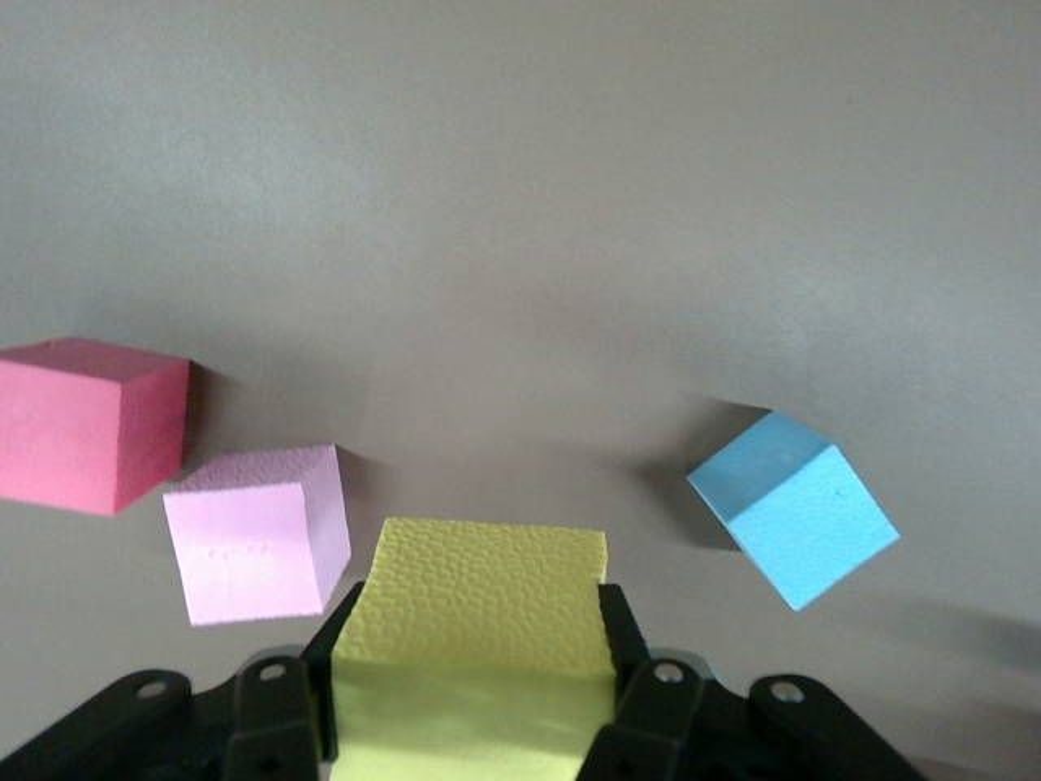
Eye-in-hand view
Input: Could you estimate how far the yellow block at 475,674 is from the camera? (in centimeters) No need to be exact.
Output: 12
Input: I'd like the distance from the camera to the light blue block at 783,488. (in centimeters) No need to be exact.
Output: 28
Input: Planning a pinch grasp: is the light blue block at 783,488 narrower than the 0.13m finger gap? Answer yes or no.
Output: yes
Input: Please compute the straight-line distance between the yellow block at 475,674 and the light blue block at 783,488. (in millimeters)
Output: 205
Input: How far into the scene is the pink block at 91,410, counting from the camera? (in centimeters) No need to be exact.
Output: 26
